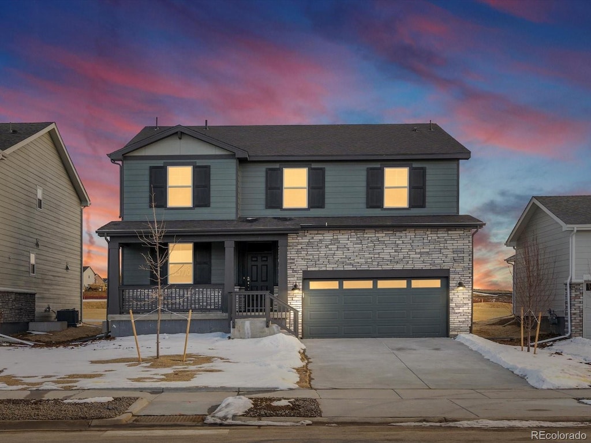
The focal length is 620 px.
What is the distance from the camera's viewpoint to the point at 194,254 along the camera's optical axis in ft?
75.2

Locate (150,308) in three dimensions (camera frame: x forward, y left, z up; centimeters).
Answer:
(2170, 506, -305)

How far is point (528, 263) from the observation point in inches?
824

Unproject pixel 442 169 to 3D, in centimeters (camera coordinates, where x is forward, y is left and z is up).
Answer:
(2322, -550, 195)

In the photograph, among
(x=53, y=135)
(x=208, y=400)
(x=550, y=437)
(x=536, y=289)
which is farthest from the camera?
(x=53, y=135)

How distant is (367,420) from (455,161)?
1509 centimetres

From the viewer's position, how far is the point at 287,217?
23000 mm

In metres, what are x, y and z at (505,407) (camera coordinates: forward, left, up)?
(11.29, -3.81, -3.38)

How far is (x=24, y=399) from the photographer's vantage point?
37.8 feet

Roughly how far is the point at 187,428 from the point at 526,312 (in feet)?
45.0

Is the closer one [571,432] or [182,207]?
[571,432]

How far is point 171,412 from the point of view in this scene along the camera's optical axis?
412 inches

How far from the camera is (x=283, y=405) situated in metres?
11.0

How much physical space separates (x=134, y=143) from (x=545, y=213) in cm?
1603

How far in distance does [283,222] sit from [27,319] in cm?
1152

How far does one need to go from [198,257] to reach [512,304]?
15.4 meters

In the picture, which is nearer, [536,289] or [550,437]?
[550,437]

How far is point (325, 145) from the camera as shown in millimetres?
24125

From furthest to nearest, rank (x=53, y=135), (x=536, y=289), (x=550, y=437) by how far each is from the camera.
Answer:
1. (x=53, y=135)
2. (x=536, y=289)
3. (x=550, y=437)

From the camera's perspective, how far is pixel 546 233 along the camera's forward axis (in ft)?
80.5

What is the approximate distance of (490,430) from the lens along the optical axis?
9398mm

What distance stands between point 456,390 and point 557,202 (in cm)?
1376
